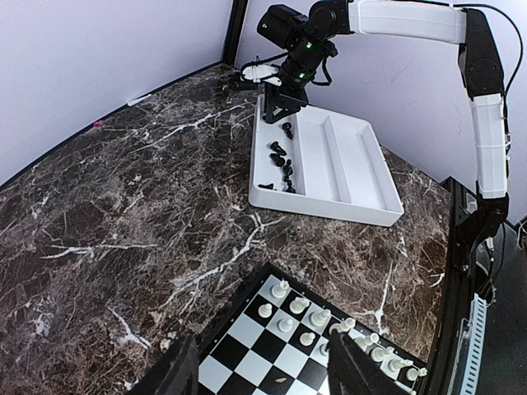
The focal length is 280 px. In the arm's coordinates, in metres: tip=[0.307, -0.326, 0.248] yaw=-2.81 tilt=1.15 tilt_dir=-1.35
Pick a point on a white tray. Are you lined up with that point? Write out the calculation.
White tray: pixel (342, 181)
Where the gripper would land, going straight down: (215, 382)
Error right in the picture ≈ 0.200 m
Error up in the picture ≈ 0.320 m
Picture right, in the arm's axes = (cos(yaw), sin(yaw)) = (cos(-2.81), sin(-2.81)) = (-0.946, -0.326)
Picture up, in the arm's axes = (-sin(yaw), cos(yaw)) = (0.326, -0.946)
Move = error right * picture right + error up * picture up = 0.200 * (-0.946, -0.326) + 0.320 * (0.326, -0.946) = (-0.085, -0.368) m
New position = tip + move = (0.307, -0.326) + (-0.085, -0.368) = (0.222, -0.694) m
Length of the move = sqrt((-0.085)^2 + (-0.368)^2) = 0.378 m
Lined up (within 0.02 m)? 0.378 >= 0.02, so no
